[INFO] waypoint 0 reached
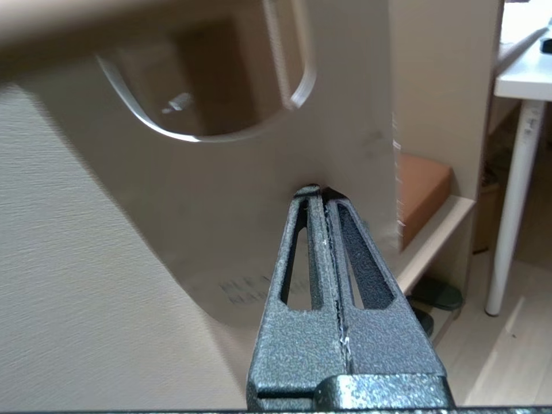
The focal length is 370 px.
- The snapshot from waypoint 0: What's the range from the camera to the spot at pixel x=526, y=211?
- approx. 136.7 centimeters
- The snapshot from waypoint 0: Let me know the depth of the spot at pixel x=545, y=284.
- approx. 112.6 centimeters
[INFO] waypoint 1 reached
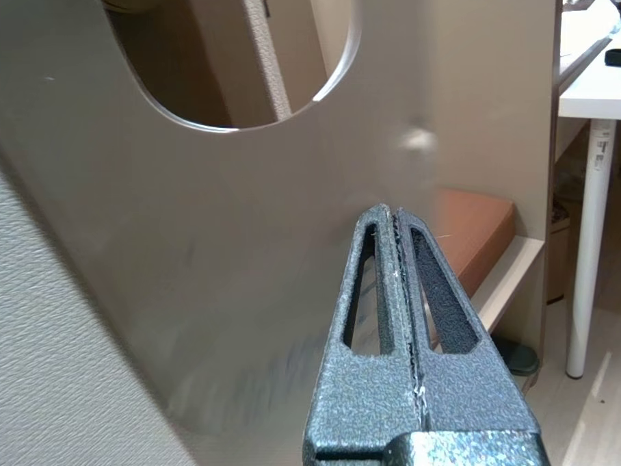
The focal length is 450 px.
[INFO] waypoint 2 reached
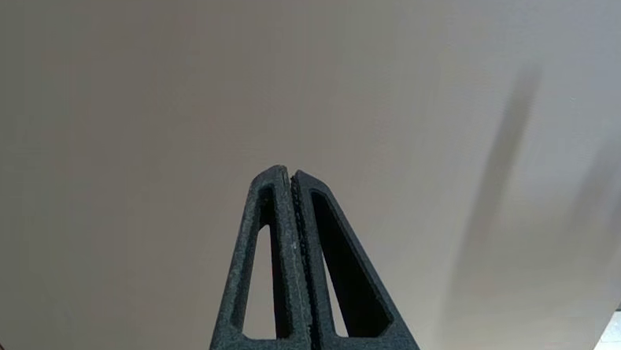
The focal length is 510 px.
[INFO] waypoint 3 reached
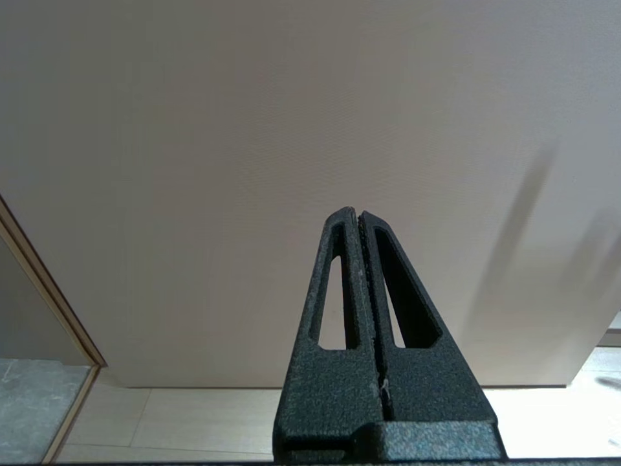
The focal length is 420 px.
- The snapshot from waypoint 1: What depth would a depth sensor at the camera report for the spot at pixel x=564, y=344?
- approx. 110.5 centimeters
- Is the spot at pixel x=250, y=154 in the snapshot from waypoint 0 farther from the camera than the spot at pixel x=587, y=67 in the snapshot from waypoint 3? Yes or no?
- no
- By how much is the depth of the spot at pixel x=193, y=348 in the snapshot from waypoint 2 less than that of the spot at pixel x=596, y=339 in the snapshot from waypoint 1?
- 32.3 centimeters
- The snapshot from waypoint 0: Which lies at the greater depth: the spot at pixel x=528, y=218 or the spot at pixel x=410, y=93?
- the spot at pixel x=528, y=218
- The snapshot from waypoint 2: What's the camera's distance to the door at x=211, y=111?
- approx. 53.2 centimeters
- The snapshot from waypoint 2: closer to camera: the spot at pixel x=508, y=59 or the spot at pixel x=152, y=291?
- the spot at pixel x=508, y=59
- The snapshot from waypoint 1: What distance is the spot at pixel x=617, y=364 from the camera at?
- approx. 102.8 centimeters
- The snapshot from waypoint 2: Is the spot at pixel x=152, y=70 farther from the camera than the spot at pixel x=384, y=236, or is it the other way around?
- the spot at pixel x=384, y=236
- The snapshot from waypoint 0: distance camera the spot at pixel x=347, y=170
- approx. 15.4 centimeters
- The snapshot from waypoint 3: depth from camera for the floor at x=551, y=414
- approx. 80.8 centimeters
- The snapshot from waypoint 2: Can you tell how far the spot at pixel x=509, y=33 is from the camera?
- approx. 52.0 centimeters
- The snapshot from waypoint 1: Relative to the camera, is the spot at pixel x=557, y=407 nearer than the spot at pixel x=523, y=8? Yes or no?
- no
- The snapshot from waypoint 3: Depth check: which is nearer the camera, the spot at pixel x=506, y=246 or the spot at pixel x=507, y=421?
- the spot at pixel x=506, y=246
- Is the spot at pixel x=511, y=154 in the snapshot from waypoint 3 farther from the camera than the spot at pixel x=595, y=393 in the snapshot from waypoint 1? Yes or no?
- no
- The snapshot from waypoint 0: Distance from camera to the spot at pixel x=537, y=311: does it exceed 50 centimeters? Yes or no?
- yes
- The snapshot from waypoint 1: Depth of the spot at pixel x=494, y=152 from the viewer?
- approx. 82.0 centimeters
